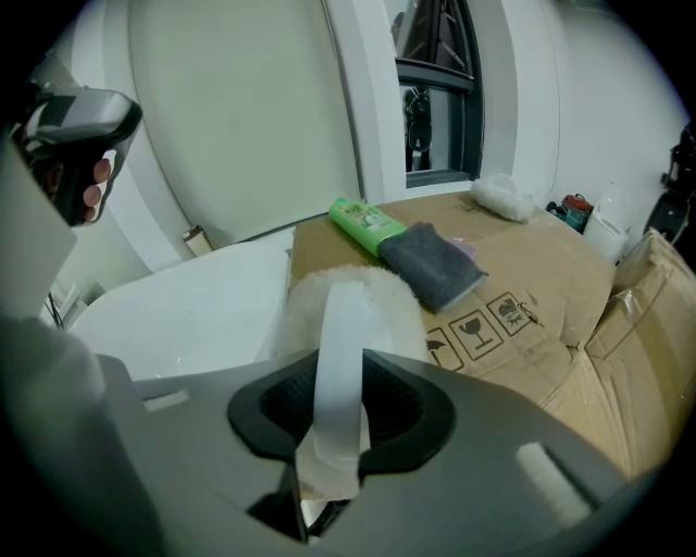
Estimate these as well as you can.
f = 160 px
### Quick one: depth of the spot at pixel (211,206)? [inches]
21.8

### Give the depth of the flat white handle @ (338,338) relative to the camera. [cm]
8.8

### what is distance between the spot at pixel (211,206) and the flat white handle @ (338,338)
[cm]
81.0

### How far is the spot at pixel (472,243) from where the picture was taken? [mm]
260

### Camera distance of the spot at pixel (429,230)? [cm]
25.4

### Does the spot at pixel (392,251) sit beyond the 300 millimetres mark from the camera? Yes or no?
no

